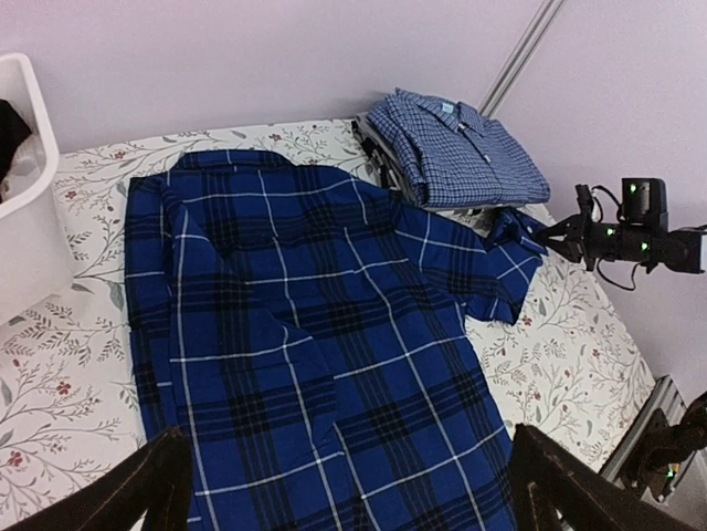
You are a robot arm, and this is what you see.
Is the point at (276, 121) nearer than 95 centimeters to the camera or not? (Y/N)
Y
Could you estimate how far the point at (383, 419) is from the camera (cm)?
36.3 centimeters
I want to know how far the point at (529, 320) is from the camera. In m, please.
0.513 meters
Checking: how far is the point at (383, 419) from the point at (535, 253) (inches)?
14.6 inches
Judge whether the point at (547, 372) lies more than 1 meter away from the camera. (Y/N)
N
